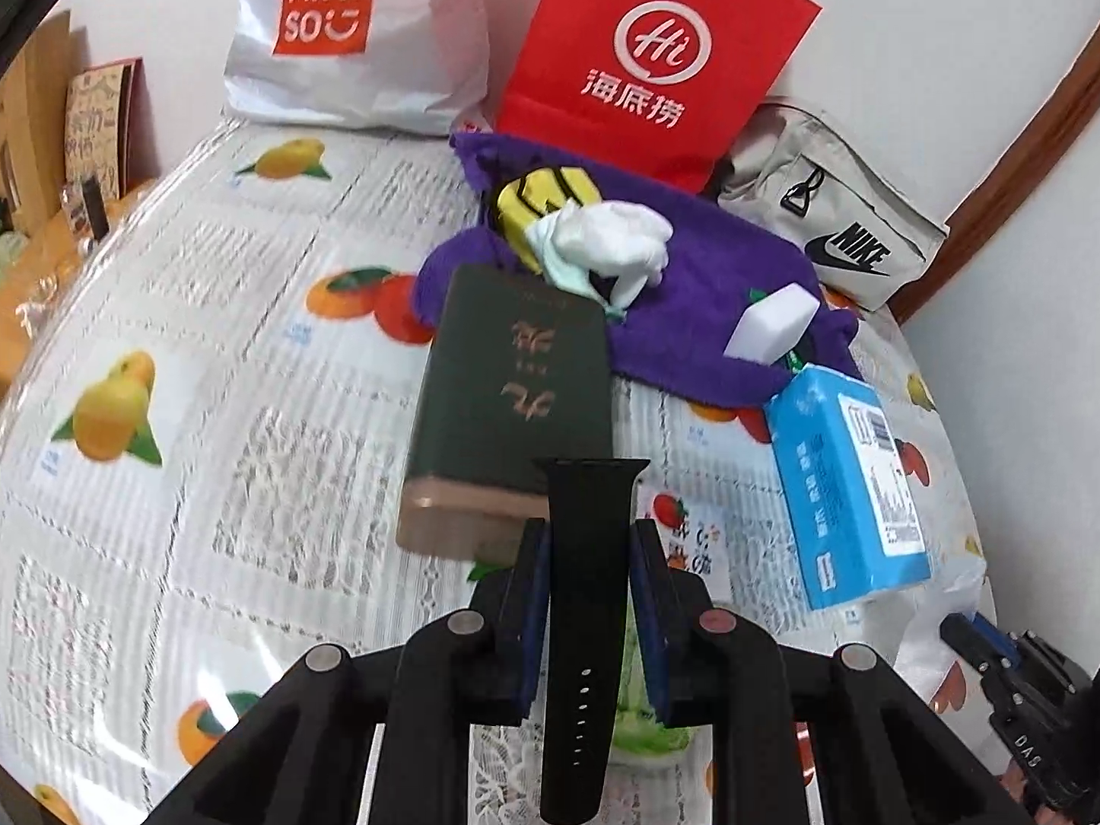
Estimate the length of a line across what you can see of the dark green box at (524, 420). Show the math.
True size ~ 7.7 cm
Edges: (417, 401), (612, 436)
Apparent size = sqrt((612 - 417)**2 + (436 - 401)**2) = 198 px
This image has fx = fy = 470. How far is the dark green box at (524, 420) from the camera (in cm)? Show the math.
Depth = focal length * true size / apparent size = 470 * 7.7 / 198 = 18.3 cm
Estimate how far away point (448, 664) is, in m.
0.064
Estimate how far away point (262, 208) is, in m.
0.244
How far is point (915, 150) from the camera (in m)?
0.487
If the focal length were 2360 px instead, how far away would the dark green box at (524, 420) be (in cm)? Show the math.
Depth = focal length * true size / apparent size = 2360 * 7.7 / 198 = 91.8 cm
